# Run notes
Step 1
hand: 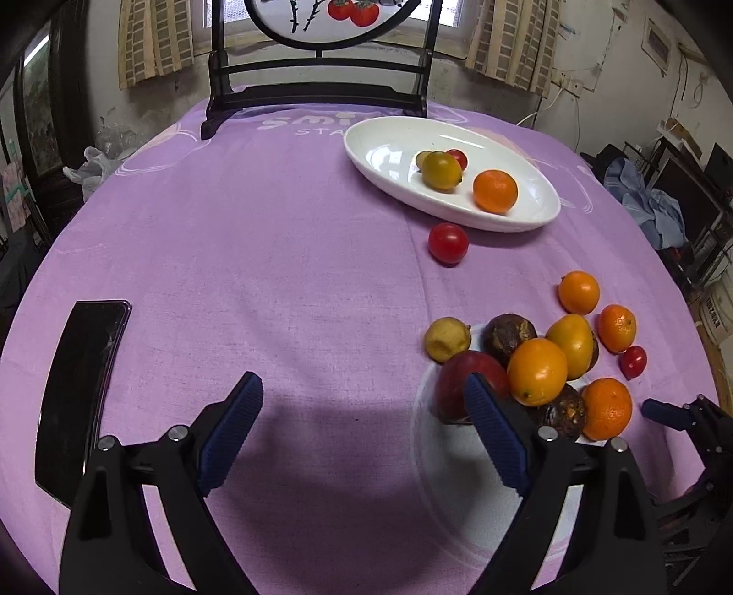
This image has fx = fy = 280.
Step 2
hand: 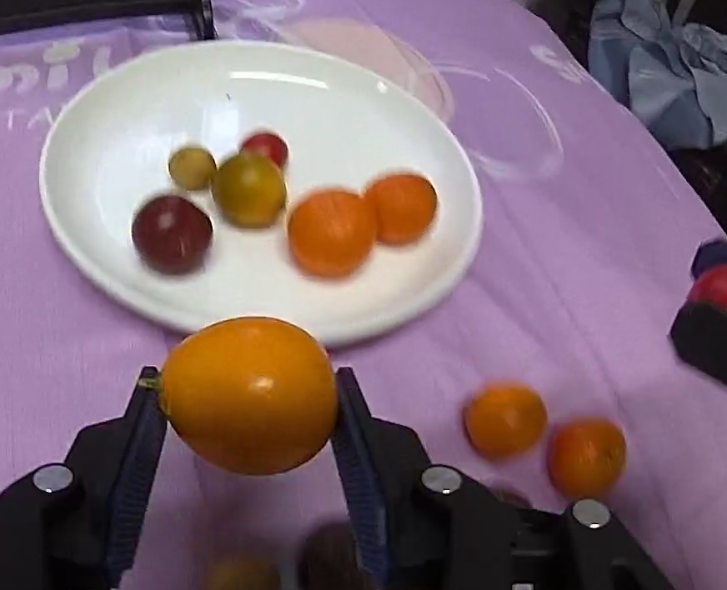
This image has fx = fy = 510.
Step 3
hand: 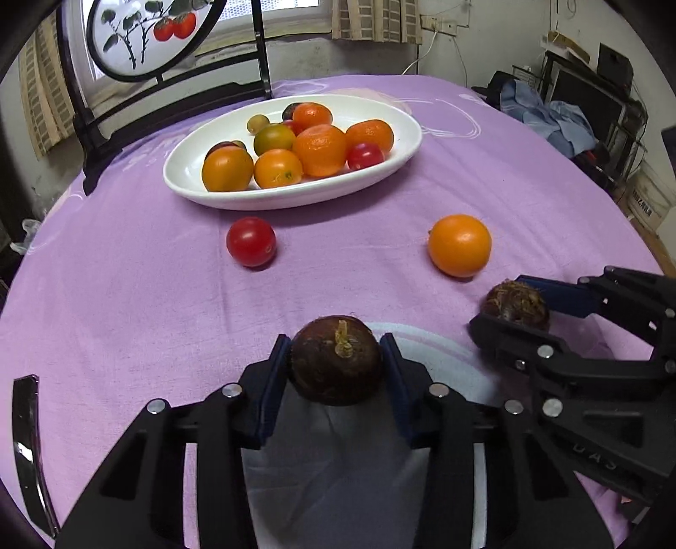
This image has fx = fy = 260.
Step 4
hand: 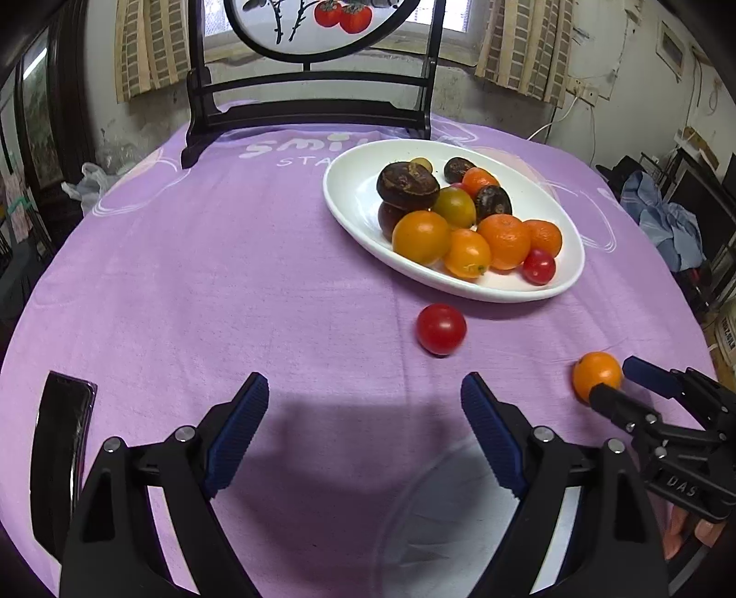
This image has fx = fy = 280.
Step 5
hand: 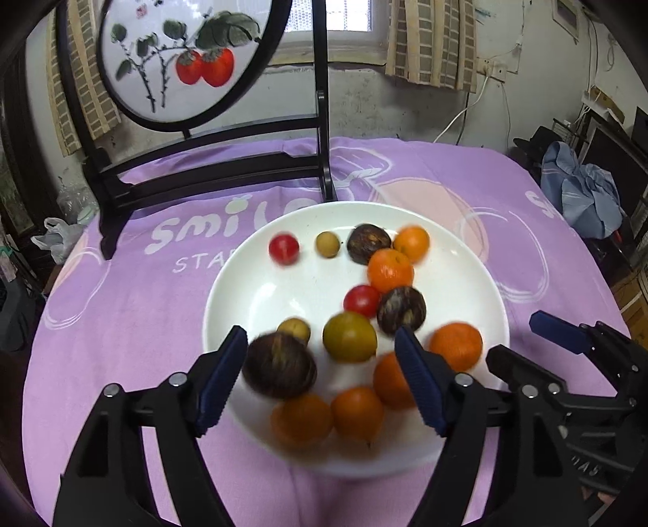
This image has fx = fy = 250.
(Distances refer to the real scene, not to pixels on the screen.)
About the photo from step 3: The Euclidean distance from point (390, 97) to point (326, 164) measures 27cm.
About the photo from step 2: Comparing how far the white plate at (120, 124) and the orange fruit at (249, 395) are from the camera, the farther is the white plate.
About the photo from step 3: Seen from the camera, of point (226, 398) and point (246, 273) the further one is point (246, 273).
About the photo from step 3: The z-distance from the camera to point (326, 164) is 18cm.
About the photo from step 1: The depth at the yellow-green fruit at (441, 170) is 24cm.
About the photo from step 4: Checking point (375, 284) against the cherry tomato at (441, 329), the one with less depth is the cherry tomato at (441, 329).
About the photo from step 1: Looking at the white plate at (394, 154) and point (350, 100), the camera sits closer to the white plate at (394, 154).
